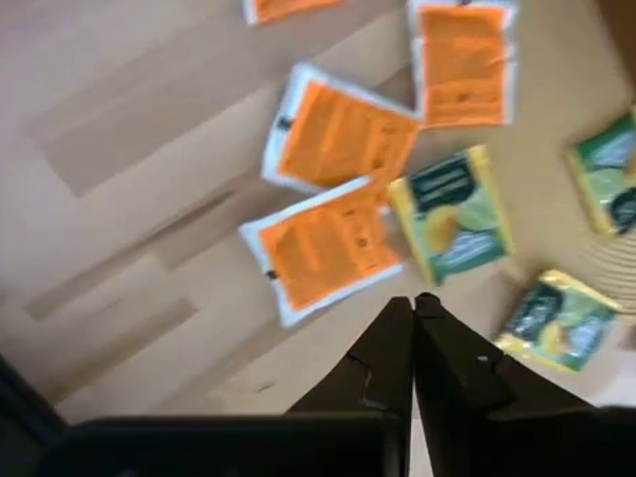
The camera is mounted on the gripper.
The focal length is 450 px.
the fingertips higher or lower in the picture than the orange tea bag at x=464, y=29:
lower
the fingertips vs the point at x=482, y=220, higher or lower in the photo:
lower
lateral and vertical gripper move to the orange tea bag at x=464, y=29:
2 inches to the right, 3 inches up
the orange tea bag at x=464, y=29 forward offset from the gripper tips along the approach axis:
8 inches
